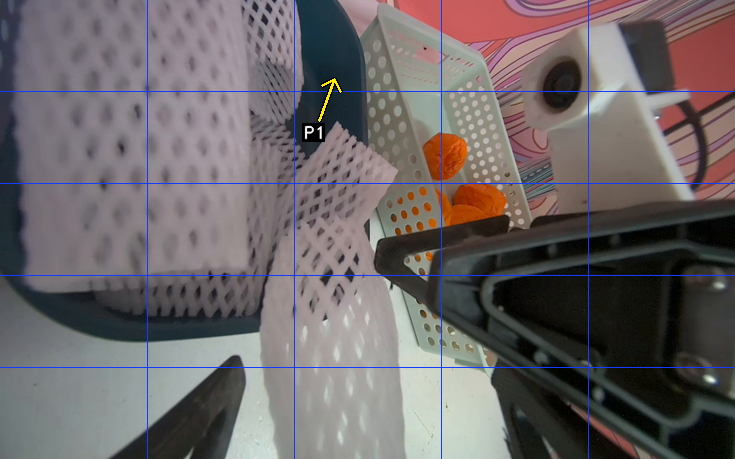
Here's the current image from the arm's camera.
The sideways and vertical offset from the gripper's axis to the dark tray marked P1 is three centimetres to the left and nine centimetres up.
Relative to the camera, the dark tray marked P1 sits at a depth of twenty-four centimetres.
